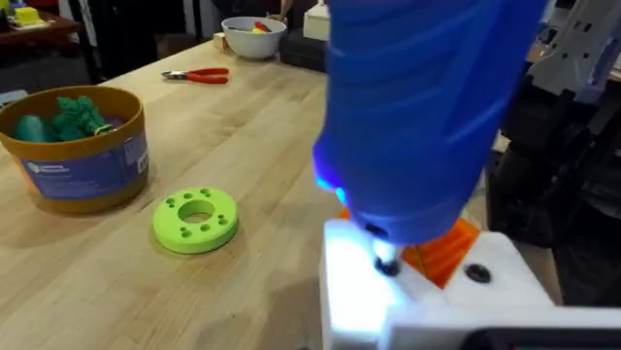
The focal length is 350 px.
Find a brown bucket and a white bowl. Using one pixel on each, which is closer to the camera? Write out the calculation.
Brown bucket: at (75, 151), depth ≈ 33.5 cm
White bowl: at (254, 39), depth ≈ 79.1 cm
Comparison: 33.5 < 79.1
Answer: brown bucket
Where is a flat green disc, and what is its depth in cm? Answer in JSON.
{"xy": [195, 219], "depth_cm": 39.5}
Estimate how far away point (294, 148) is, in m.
0.54
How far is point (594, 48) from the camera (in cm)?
34.2
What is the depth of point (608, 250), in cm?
149.1
